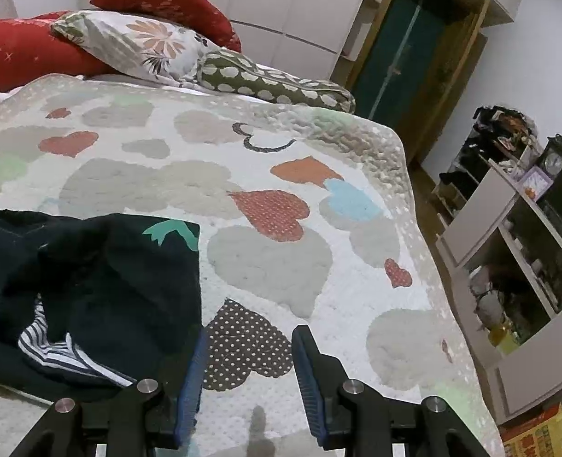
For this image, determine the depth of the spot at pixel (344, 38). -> 172.7 cm.
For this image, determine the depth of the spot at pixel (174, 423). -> 5.6 cm.
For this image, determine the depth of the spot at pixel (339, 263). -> 29.4 cm.
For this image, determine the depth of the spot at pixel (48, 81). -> 42.6 cm.
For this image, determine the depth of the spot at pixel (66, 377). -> 10.2 cm.
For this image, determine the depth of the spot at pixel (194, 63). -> 69.6 cm.
